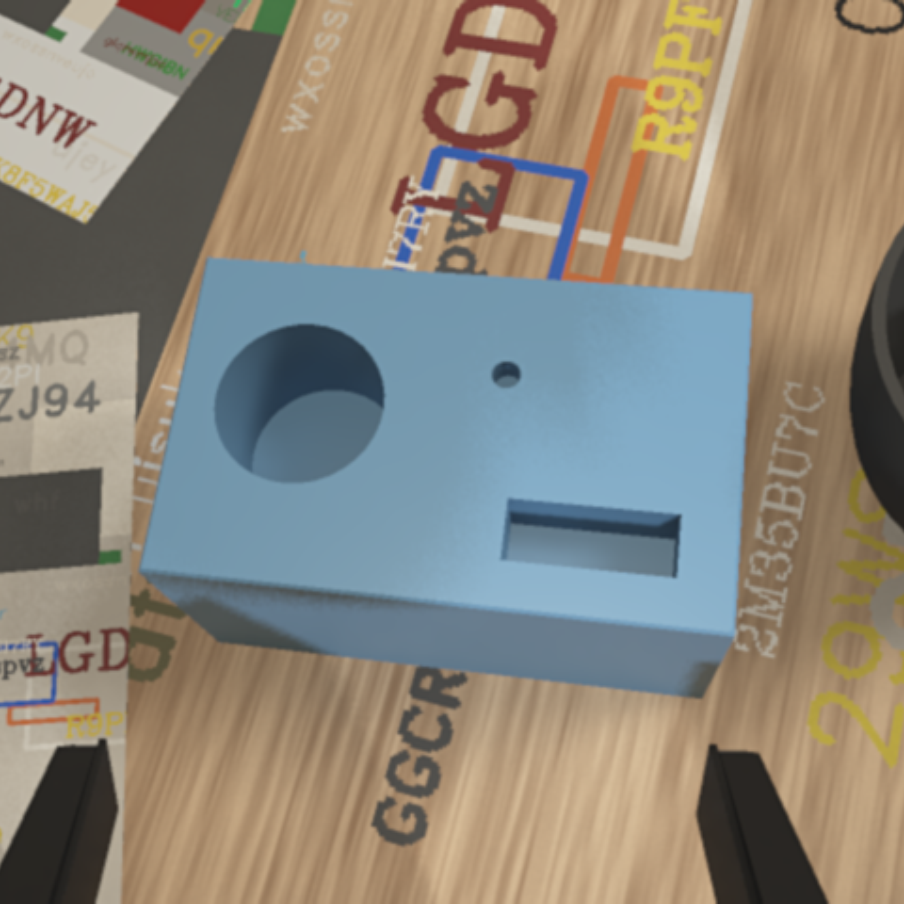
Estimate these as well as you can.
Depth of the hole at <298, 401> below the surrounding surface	27 mm
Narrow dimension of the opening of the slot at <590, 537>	10 mm
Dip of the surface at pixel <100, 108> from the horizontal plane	0°
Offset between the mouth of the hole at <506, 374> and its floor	6 mm
